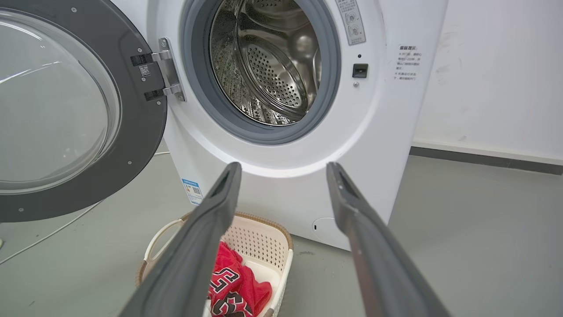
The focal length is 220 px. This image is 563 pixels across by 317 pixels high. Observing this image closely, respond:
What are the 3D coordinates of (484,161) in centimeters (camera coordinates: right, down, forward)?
(84.3, 2.4, 86.3)

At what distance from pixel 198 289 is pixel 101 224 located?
3.171 ft

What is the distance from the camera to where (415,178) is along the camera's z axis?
0.841m

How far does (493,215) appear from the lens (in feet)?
2.173

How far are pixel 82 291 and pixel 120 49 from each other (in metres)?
0.642

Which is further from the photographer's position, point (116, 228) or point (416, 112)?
point (116, 228)

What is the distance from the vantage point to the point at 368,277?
2.47 inches

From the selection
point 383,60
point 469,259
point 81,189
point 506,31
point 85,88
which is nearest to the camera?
point 383,60

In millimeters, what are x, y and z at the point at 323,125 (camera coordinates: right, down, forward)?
(87, -60, 429)

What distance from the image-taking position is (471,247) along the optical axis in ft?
1.905

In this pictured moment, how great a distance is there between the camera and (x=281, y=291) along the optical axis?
38.1 centimetres

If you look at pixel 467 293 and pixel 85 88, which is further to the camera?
pixel 467 293

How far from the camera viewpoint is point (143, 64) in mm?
446

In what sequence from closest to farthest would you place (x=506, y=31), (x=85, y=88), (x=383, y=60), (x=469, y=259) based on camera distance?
1. (x=383, y=60)
2. (x=85, y=88)
3. (x=469, y=259)
4. (x=506, y=31)

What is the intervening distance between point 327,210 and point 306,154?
154mm

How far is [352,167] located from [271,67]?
53.8cm

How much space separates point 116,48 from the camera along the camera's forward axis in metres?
0.405

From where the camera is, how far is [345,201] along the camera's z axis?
83 mm

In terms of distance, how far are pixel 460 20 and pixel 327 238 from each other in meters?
0.816

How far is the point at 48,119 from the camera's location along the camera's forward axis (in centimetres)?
37.7

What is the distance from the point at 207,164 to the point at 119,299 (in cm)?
41.4

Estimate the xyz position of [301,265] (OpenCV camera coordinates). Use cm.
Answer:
(6.1, 29.8, 58.7)

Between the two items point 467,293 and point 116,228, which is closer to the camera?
point 467,293
